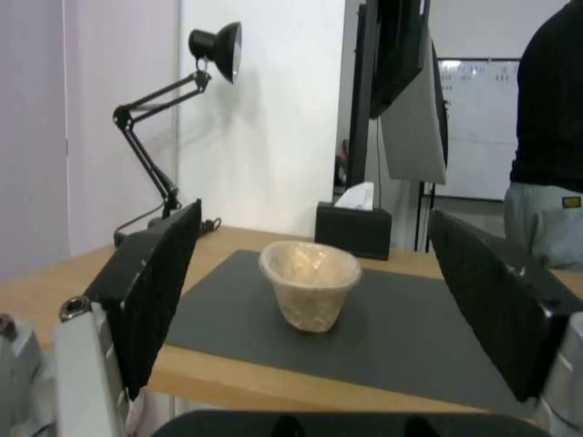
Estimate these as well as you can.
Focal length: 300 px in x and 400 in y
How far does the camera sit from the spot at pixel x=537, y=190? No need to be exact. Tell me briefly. Roughly 117 cm from the viewpoint.
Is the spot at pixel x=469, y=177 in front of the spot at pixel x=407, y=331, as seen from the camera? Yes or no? no
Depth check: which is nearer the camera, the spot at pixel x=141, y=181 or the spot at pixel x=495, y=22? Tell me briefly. The spot at pixel x=141, y=181.
